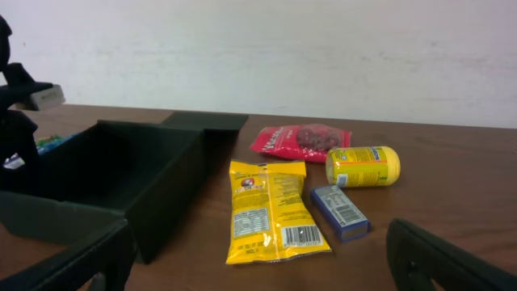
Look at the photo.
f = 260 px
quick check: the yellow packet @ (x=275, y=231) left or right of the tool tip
Right

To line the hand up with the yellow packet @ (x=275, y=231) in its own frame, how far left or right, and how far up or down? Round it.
Right by 2 cm, down by 13 cm

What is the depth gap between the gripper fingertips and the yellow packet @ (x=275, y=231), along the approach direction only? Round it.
About 15 cm

